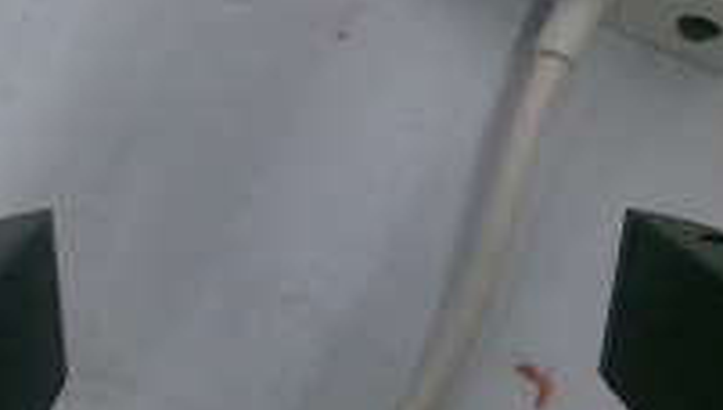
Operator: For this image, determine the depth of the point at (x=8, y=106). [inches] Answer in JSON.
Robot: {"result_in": 7.5}
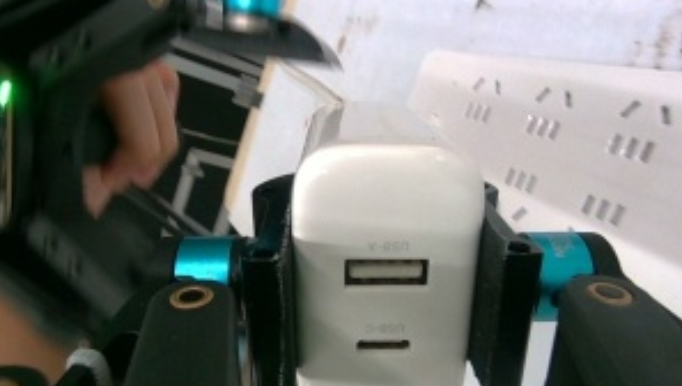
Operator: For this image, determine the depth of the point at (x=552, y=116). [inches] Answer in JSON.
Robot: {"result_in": 8.8}
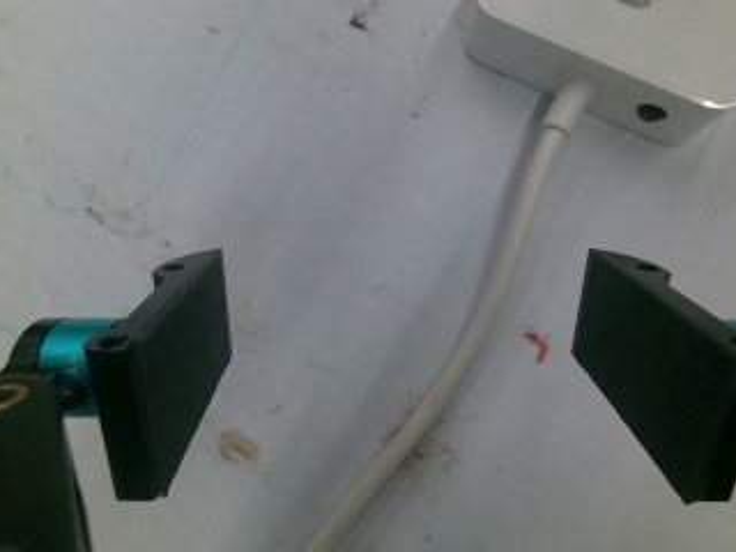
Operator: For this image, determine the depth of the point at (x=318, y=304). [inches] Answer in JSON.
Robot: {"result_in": 7.1}
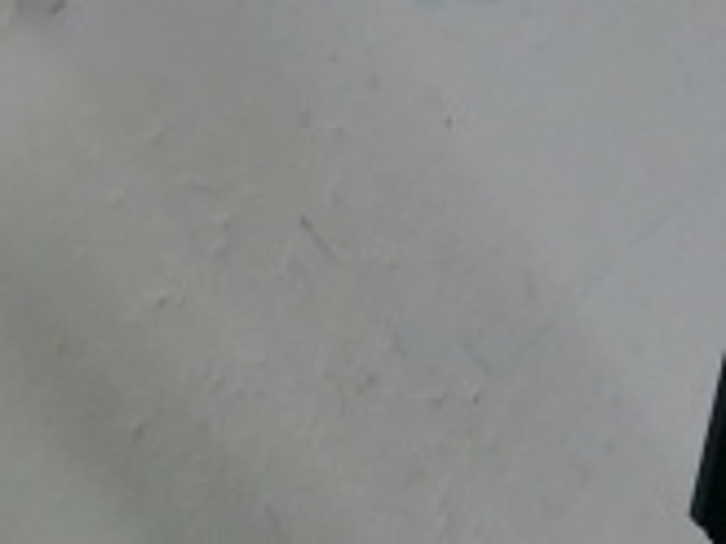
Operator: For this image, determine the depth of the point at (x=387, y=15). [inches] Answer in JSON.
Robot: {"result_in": 10.6}
